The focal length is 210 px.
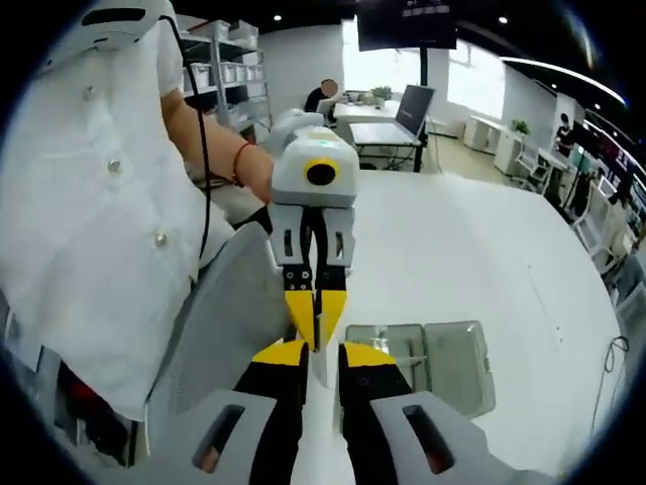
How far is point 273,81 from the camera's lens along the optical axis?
117.39 inches

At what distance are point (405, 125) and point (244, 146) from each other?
2.666ft

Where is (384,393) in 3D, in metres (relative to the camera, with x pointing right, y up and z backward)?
(0.022, -0.053, -0.062)

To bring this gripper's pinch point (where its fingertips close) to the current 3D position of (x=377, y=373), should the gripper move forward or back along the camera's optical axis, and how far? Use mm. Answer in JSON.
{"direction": "back", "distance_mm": 50}

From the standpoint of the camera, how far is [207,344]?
224 mm

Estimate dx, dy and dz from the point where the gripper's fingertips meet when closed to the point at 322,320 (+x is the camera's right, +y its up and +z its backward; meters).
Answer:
(-0.005, 0.006, -0.030)

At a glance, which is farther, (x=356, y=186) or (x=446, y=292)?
(x=446, y=292)

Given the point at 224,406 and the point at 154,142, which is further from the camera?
the point at 154,142

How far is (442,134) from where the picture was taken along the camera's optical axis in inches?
152.86

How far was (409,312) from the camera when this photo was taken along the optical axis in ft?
1.140

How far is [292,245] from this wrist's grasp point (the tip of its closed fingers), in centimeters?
8.9

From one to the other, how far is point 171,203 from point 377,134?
84.4cm

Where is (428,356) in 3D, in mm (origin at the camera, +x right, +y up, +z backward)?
(148, -154, -248)

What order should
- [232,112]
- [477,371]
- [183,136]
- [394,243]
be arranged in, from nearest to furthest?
[477,371]
[183,136]
[394,243]
[232,112]

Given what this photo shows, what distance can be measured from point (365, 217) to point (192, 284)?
44.0 centimetres

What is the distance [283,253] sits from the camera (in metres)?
0.174

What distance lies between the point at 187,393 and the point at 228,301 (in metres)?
0.142

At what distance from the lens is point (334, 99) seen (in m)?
2.704

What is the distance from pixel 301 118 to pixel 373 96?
3.188 m

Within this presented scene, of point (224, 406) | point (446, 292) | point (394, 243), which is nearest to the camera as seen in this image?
point (224, 406)

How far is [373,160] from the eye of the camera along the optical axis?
258.2cm

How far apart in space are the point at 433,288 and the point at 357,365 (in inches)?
14.12

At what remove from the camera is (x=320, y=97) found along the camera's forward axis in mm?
2783

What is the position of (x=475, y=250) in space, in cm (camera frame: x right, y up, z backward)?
(38.3, -0.7, -44.1)

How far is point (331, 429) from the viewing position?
0.216m

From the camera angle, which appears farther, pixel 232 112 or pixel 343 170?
pixel 232 112

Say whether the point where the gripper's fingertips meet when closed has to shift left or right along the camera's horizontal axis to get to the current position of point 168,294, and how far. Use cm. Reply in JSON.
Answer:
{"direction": "left", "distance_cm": 15.6}
